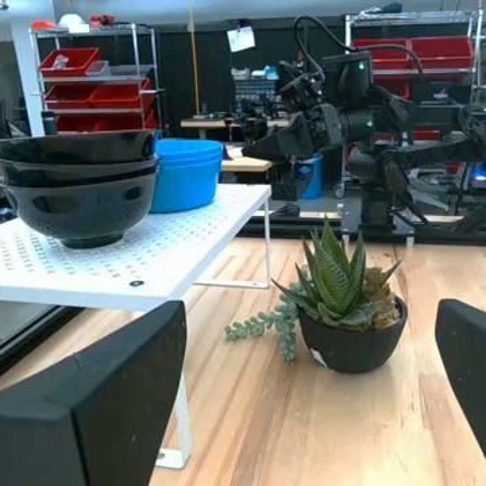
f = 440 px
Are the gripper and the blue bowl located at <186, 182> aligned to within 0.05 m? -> No.
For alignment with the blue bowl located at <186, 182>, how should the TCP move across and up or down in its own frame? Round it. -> 10 cm left, then 3 cm down.
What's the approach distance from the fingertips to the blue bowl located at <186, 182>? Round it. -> Roughly 34 cm.
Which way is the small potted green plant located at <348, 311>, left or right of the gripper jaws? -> right
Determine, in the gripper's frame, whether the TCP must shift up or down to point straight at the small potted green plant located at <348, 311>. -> Down.
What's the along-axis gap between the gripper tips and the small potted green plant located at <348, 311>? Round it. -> 24 cm forward.
